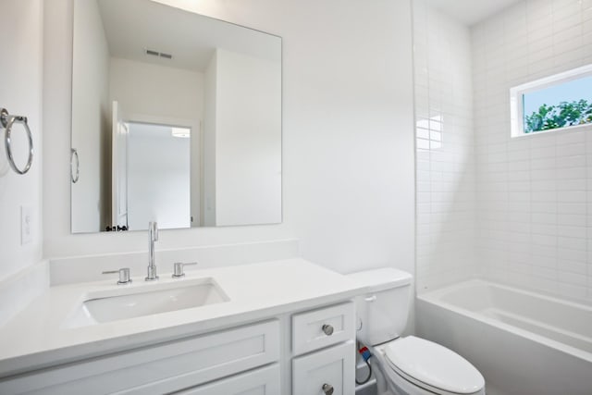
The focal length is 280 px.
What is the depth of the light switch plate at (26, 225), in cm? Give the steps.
Edge pixels: (26, 206), (26, 244)
Physical size ≈ 12.6 cm
Size in the image = 244 − 206 = 38 px
Depth = focal length × physical size / size in the image = 280 × 12.6 / 38 = 92.8 cm
